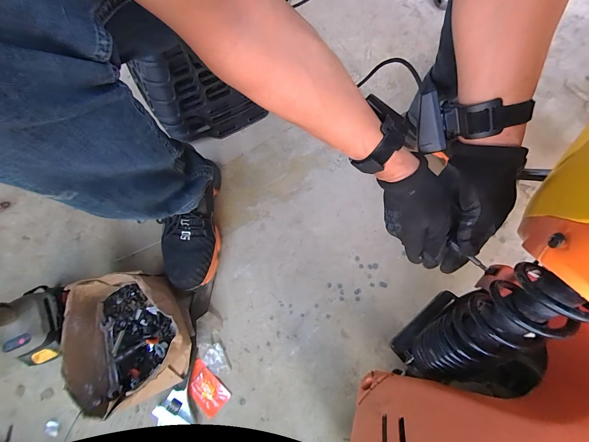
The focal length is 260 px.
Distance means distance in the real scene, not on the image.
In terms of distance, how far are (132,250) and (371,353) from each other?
1.711 feet

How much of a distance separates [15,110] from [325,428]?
56.9 cm

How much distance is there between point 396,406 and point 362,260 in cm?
32.1

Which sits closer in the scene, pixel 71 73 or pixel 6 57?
pixel 6 57

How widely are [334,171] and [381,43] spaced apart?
401 millimetres

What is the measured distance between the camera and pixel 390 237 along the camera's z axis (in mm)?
549

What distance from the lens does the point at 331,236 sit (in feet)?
1.813

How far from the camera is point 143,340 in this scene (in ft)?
1.515

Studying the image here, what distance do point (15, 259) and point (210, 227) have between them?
0.422 metres

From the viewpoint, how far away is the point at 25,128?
144 millimetres

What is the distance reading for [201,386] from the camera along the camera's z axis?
46.7 cm

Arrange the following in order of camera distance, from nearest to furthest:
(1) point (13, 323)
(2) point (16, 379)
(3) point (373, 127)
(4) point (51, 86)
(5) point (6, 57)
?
(5) point (6, 57) → (4) point (51, 86) → (3) point (373, 127) → (1) point (13, 323) → (2) point (16, 379)

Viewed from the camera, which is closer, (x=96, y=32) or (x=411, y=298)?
(x=96, y=32)

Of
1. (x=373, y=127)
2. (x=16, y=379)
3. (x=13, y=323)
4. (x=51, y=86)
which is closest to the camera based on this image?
(x=51, y=86)

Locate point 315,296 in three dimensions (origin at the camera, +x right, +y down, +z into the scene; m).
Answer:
(0.043, 0.152, 0.518)

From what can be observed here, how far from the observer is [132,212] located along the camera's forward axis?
288 mm

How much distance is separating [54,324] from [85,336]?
0.051 meters

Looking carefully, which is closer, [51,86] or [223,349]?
[51,86]

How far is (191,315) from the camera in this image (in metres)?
0.484

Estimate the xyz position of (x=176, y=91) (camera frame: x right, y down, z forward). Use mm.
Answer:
(-219, -240, 477)

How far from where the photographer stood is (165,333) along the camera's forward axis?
47.4 cm

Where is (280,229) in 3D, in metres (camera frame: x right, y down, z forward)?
(-0.030, 0.018, 0.555)

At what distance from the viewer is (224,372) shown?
0.475 m
